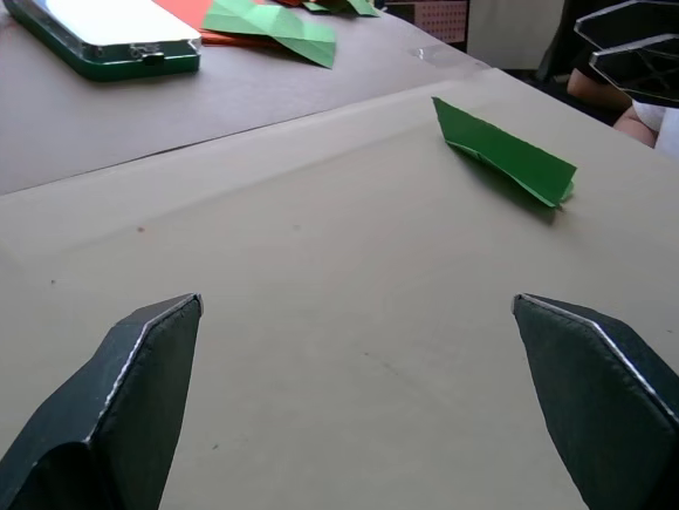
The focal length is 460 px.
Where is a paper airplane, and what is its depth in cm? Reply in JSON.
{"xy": [507, 154], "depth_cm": 37.4}
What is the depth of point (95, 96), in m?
0.35
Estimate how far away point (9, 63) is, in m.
0.36
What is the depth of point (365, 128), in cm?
41.0
